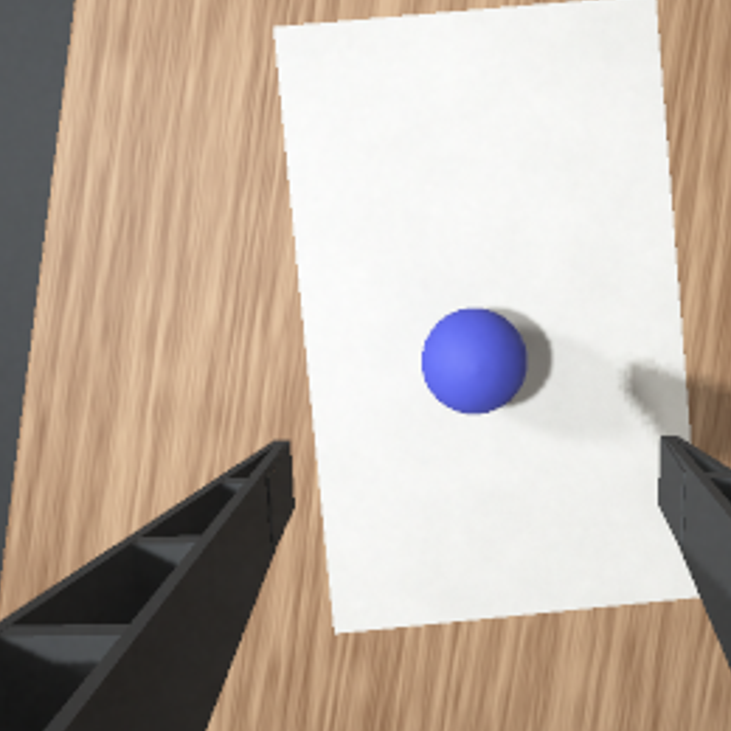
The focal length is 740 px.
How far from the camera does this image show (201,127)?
0.42 metres

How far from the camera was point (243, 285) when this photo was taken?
1.417 ft

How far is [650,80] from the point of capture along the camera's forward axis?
15.18 inches

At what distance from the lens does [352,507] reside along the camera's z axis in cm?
44.5

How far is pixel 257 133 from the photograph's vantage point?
0.42 metres

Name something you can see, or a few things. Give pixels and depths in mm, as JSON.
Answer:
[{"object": "ball", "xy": [473, 361], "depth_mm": 367}]

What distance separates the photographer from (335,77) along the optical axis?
0.41 metres
